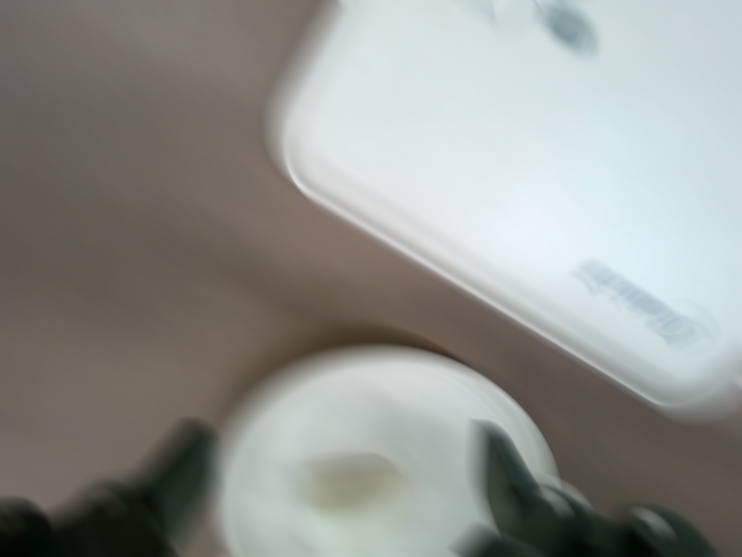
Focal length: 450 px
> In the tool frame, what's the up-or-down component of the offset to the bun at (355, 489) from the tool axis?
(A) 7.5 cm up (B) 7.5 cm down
(B) 7.5 cm down
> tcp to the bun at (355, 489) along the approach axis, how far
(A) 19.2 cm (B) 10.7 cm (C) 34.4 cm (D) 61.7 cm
(B) 10.7 cm
